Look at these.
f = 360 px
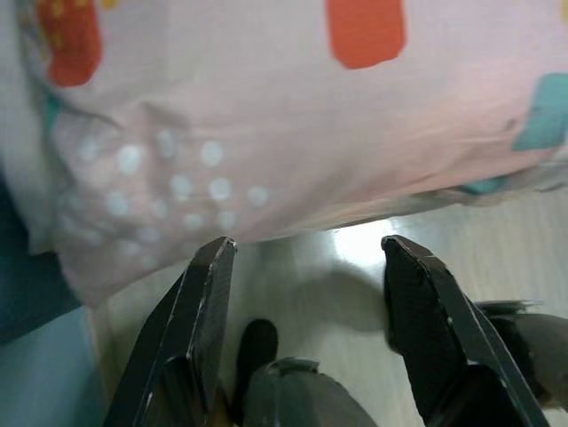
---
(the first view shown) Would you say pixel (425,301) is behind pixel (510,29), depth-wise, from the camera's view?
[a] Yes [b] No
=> b
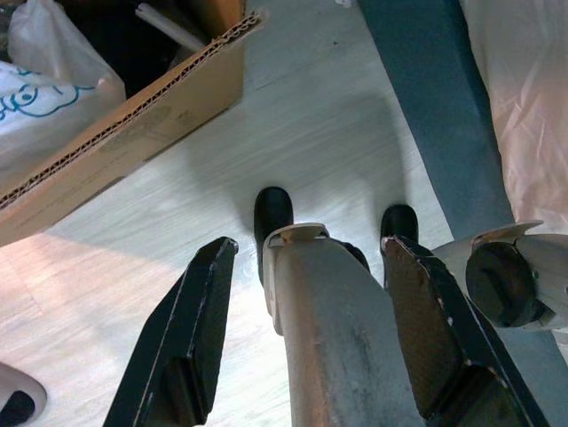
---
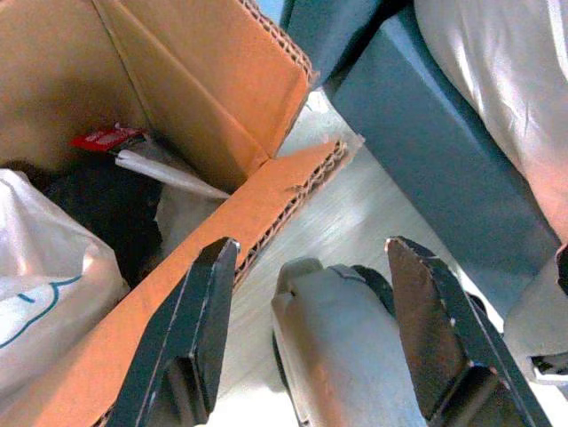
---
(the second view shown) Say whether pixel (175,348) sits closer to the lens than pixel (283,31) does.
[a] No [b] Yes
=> b
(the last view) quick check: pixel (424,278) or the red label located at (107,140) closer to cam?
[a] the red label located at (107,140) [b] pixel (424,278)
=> b
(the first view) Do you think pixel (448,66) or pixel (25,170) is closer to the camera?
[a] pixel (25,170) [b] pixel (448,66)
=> b
